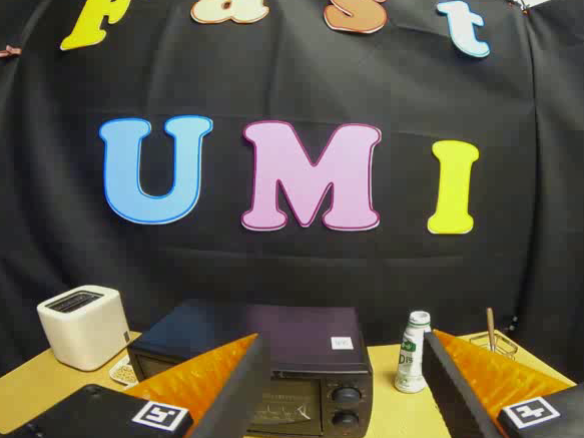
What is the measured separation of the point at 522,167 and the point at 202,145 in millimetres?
1013

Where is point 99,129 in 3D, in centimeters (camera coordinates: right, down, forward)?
(-56.8, -27.4, 79.8)

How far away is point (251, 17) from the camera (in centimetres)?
80.9

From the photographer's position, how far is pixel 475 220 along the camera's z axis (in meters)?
0.893

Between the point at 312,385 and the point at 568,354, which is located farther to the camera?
the point at 568,354

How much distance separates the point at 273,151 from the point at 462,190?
1.861ft

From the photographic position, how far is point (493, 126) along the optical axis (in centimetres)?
88.5

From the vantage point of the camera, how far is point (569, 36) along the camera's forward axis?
2.319 ft

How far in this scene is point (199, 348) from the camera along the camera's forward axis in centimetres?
40.7

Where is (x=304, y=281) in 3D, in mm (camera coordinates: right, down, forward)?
(28, 190, 863)

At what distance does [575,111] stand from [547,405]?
47.90 inches

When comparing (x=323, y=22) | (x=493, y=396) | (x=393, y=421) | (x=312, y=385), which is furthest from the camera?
(x=323, y=22)

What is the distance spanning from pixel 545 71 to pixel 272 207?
1155 mm

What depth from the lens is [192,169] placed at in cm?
82.9

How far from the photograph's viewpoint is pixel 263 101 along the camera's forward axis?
832mm

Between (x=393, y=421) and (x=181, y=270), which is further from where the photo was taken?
(x=181, y=270)

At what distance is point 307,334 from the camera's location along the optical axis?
457 mm

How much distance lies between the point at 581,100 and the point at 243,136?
111.9 centimetres

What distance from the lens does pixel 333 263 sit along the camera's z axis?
2.839ft

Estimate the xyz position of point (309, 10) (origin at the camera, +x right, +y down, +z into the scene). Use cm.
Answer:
(2.0, -73.0, 82.0)

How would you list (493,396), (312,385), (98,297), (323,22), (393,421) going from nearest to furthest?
(493,396) → (312,385) → (393,421) → (98,297) → (323,22)

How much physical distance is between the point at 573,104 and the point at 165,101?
1313mm

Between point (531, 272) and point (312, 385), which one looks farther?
point (531, 272)
